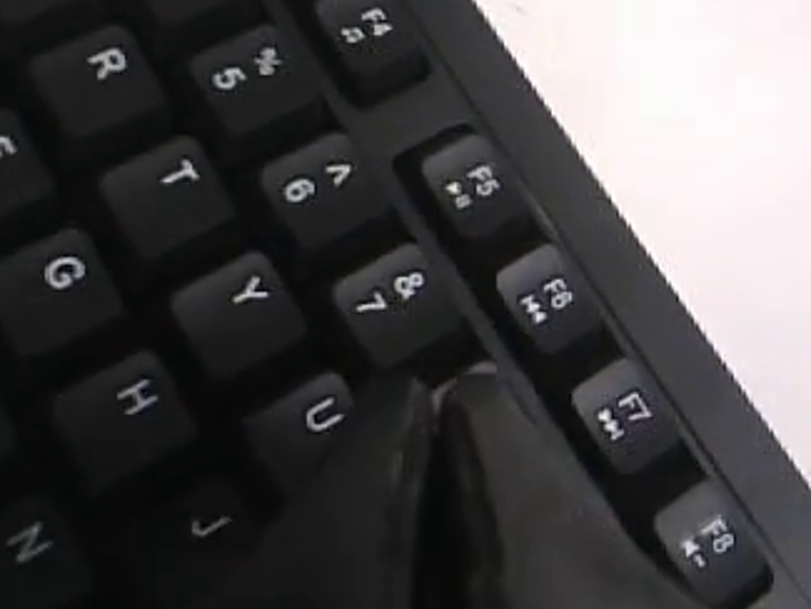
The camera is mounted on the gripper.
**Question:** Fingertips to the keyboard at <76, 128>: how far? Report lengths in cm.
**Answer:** roughly 7.6 centimeters

